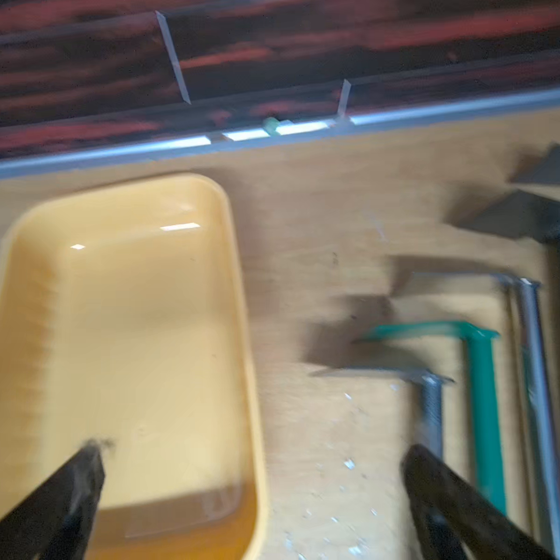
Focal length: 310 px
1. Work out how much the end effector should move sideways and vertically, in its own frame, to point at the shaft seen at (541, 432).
Right by 10.0 inches, down by 5.5 inches.
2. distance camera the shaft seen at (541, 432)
Roughly 10.5 inches.
